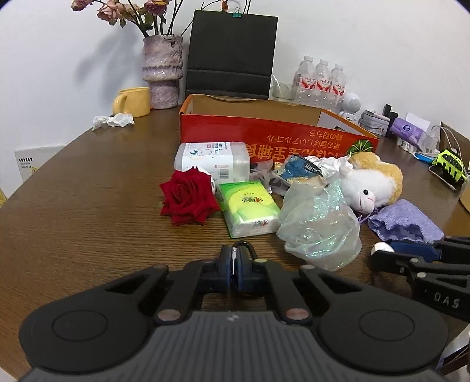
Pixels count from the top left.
> The green tissue pack: how wide, in cm? Number only.
5.3
> Tell me the distance from the viewpoint to the purple cloth pouch near <400, 220>. Measure in cm. Number only.
20.6
> Distance, the purple cloth pouch near <400, 220> to the green tissue pack near <250, 210>, in cm? Number only.
18.7
